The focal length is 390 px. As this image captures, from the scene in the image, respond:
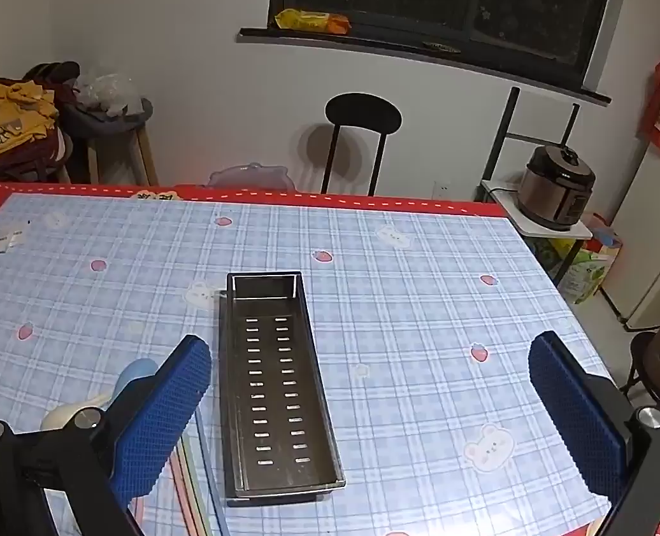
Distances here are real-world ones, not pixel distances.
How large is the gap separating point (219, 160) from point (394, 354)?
46.72 inches

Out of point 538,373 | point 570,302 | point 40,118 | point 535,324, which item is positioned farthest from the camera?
point 570,302

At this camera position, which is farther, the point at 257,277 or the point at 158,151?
the point at 158,151

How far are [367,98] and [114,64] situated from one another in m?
0.927

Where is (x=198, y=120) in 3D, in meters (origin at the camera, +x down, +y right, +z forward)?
(-0.525, -0.493, 1.310)

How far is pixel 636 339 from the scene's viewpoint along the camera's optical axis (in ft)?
3.018

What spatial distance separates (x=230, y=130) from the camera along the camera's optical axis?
4.436 ft

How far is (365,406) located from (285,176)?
3.808 ft

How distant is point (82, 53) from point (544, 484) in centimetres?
169.1

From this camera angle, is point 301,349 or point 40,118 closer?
point 301,349

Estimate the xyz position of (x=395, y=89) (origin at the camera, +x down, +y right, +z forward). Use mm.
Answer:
(-648, 232, 1309)

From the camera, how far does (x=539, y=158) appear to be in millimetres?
1273

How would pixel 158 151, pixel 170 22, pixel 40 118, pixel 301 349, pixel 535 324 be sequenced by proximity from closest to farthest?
1. pixel 301 349
2. pixel 535 324
3. pixel 40 118
4. pixel 170 22
5. pixel 158 151

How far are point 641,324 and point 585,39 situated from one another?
1412 millimetres

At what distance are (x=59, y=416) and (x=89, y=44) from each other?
132.3 cm

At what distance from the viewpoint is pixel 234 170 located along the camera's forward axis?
143.8cm

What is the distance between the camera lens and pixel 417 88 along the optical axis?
4.288ft

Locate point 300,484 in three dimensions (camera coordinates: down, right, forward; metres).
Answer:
(0.215, -0.033, 0.345)

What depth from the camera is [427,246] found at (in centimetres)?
65.9

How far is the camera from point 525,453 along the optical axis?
377mm

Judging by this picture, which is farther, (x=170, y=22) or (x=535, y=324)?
(x=170, y=22)

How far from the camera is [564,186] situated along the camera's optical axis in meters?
1.193

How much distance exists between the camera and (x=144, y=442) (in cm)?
7.7
